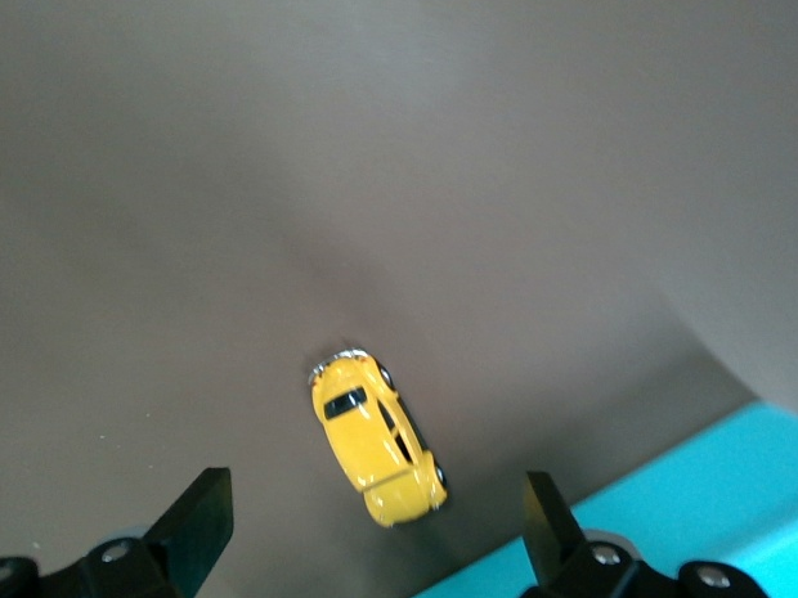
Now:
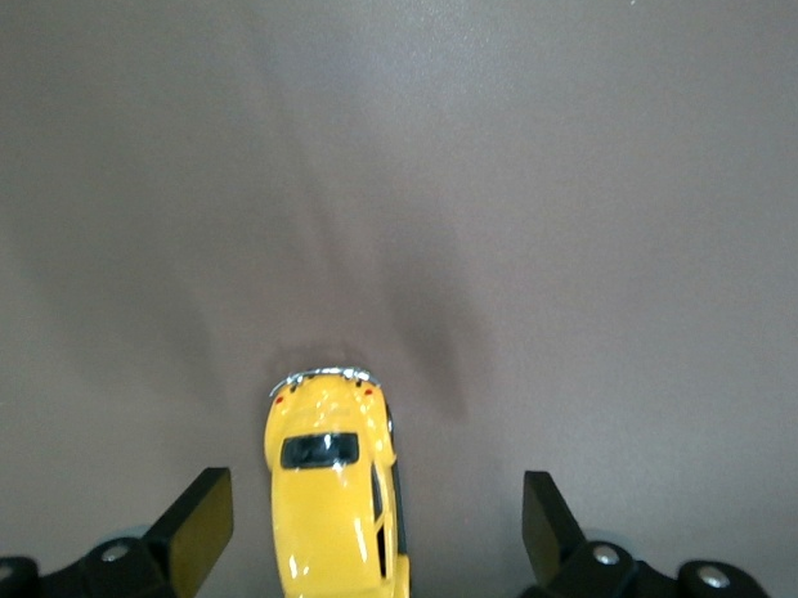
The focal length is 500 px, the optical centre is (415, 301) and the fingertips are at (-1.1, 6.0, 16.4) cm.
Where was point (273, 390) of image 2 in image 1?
[309, 379]
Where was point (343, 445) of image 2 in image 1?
[358, 396]
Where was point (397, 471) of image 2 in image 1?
[402, 399]
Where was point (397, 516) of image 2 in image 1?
[411, 426]
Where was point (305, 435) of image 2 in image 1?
[334, 398]
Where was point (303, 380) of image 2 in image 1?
[324, 367]
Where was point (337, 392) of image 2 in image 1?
[346, 367]
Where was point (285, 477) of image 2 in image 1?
[331, 425]
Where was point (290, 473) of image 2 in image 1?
[333, 422]
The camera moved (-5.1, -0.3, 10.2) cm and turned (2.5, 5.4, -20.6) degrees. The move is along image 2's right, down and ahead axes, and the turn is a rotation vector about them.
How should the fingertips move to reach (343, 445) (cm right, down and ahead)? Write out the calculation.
In image 1: (358, 396)
Lens distortion: small
Corrected for the turn = (358, 396) rotated by (-2.5, -5.4, 20.6) degrees = (275, 385)
Disparity in x = 275 − 343 = -68 px
Pixels from centre = 275 − 415 = -140 px
Depth = (focal length × move right − pixels from centre × move ahead) / disparity = (500 × (-5.1) − (-140) × 10.2) / (-68) = (-2550 − (-1428)) / (-68) = -1122 / (-68) = 16.5 cm
Right of the camera = (x − centre x) × depth / focal length = (343 − 415) × 16.5 / 500 = -2.4 cm
Down from the camera = (y − centre y) × depth / focal length = (445 − 301) × 16.5 / 500 = 4.8 cm
From the fingertips = (right, down, depth) − fingertips = (-2.4, 4.8, 16.5) − (-1.1, 6.0, 16.4) = (-1.3, -1.2, 0.1) cm
Between the fingers? maybe
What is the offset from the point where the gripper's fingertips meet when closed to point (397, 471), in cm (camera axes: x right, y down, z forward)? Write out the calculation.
In image 1: (402, 399)
Lens distortion: small
Corrected for the turn = (402, 399) rotated by (-2.5, -5.4, 20.6) degrees = (317, 403)
Disparity in x = 317 − 397 = -80 px
Pixels from centre = 317 − 415 = -98 px
Depth = (focal length × move right − pixels from centre × move ahead) / disparity = (500 × (-5.1) − (-98) × 10.2) / (-80) = (-2550 − (-999.6)) / (-80) = -1550.4 / (-80) = 19.4 cm
Right of the camera = (x − centre x) × depth / focal length = (397 − 415) × 19.4 / 500 = -0.7 cm
Down from the camera = (y − centre y) × depth / focal length = (471 − 301) × 19.4 / 500 = 6.6 cm
From the fingertips = (right, down, depth) − fingertips = (-0.7, 6.6, 19.4) − (-1.1, 6.0, 16.4) = (0.4, 0.6, 3.0) cm
Between the fingers? no
